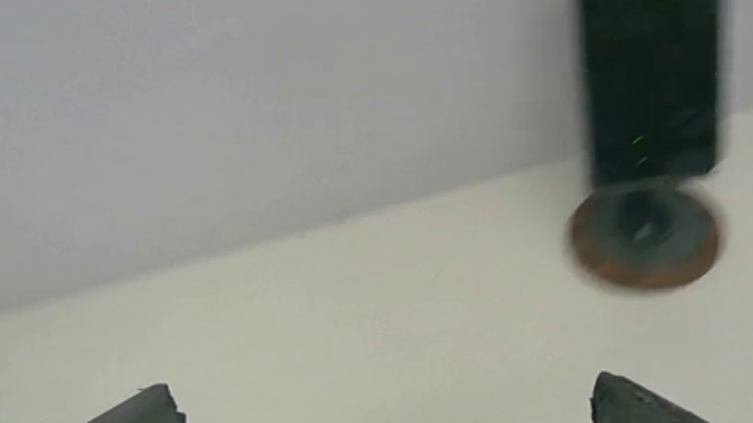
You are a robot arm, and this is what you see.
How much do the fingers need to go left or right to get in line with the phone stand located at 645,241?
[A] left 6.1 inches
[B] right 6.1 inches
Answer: B
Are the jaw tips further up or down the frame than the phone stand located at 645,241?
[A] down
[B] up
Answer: A
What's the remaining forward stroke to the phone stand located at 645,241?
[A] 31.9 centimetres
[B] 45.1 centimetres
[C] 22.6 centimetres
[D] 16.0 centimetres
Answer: C
